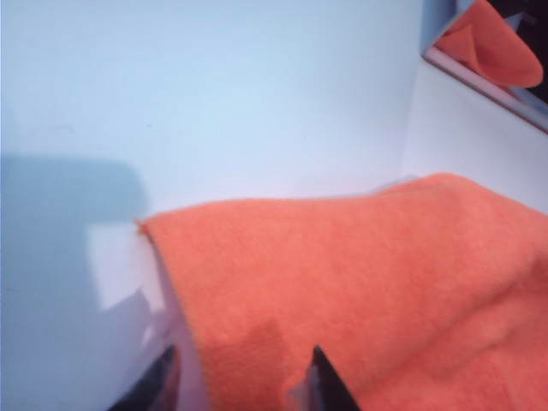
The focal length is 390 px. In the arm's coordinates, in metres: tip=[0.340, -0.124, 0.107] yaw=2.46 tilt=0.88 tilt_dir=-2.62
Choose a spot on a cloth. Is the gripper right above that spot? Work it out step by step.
Cloth: pixel (480, 40)
Going straight down, the gripper lands at: (211, 353)
Gap right in the picture: about 0.151 m
Gap up in the picture: about 0.175 m
Picture right, in the arm's axes = (cos(yaw), sin(yaw)) = (cos(2.46), sin(2.46)) = (-0.777, 0.630)
Picture up, in the arm's axes = (-sin(yaw), cos(yaw)) = (-0.630, -0.777)
Move = gap right * picture right + gap up * picture up = 0.151 * (-0.777, 0.630) + 0.175 * (-0.630, -0.777) = (-0.228, -0.041) m
Goal = tip + move = (0.340, -0.124) + (-0.228, -0.041) = (0.112, -0.165) m
Distance to move = sqrt((-0.228)^2 + (-0.041)^2) = 0.232 m
Lined up (within 0.02 m)? 0.232 >= 0.02, so no
